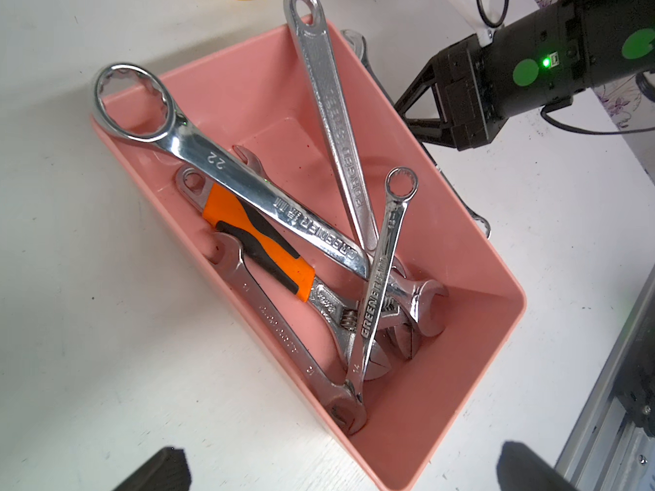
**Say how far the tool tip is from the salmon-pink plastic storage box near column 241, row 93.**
about 221 millimeters

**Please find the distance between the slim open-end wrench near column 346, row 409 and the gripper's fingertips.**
about 149 millimeters

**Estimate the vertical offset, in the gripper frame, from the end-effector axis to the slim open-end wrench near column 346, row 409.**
101 millimeters down

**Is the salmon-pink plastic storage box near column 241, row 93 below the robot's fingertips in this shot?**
no

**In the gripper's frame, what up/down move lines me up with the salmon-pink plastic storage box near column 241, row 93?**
90 millimeters up

